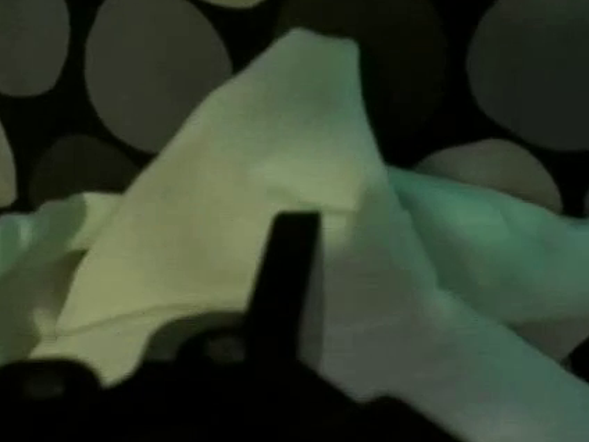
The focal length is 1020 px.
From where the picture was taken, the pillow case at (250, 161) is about 8.3 in away.
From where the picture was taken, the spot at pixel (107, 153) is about 10.9 in away.
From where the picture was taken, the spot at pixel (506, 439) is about 9.2 in away.
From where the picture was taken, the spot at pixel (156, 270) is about 8.6 in away.
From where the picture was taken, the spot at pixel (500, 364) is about 8.9 in away.
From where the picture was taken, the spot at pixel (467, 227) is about 9.3 in away.
